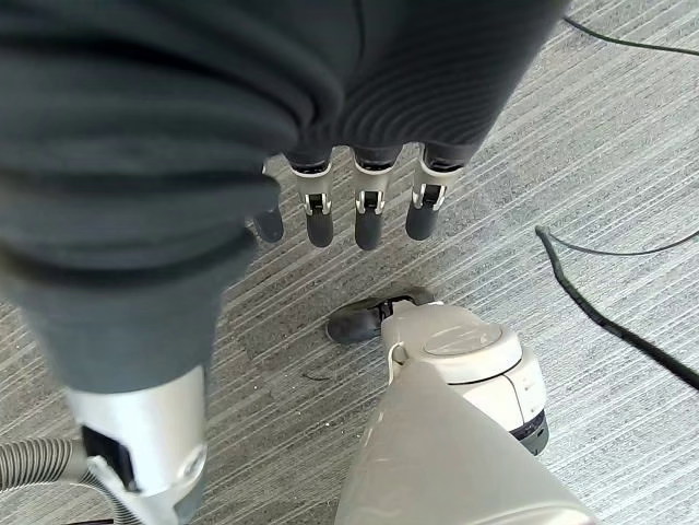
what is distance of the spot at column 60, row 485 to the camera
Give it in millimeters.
Somewhere near 679 millimeters.
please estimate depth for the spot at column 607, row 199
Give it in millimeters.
540 millimeters.
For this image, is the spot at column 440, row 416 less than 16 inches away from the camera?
Yes.
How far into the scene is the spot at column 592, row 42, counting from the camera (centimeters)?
Maybe 52.1 centimeters.
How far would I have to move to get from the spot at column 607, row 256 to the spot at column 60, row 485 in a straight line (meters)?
Somewhere around 1.077 meters.
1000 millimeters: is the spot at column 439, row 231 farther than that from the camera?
No.
